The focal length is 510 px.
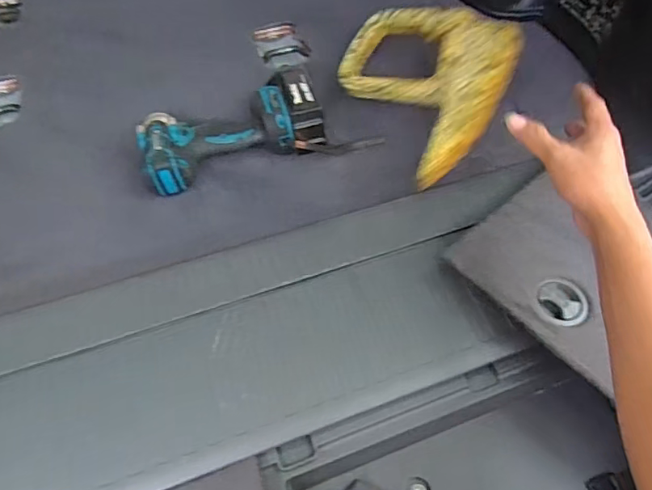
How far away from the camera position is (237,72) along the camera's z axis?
87.9 centimetres

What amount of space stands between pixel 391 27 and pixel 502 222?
373mm

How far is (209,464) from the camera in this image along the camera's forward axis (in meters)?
0.495

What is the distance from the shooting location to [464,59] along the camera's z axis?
0.673 meters

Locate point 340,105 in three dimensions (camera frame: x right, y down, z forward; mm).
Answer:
(23, -210, 761)

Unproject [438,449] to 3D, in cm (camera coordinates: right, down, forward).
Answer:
(12.3, 22.2, 54.4)

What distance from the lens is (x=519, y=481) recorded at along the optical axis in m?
0.504

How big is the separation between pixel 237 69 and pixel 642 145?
0.658 metres

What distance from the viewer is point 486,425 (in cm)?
54.1

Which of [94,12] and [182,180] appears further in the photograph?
[94,12]

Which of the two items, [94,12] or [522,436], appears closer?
[522,436]

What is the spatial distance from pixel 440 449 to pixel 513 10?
30.84 inches

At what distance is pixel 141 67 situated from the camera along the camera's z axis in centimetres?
88.6

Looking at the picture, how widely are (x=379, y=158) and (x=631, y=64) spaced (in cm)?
40.2

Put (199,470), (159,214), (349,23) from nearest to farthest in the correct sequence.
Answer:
(199,470) < (159,214) < (349,23)

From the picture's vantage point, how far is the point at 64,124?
788 mm

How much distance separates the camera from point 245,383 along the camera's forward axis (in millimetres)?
530

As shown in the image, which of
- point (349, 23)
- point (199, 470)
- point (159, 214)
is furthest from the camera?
point (349, 23)

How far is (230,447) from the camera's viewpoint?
0.501m

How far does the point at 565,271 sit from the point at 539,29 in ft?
1.885

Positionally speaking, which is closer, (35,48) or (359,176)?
(359,176)

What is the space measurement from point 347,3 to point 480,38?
38.8 cm

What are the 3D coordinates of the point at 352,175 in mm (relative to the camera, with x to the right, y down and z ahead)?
(38, -97, 699)
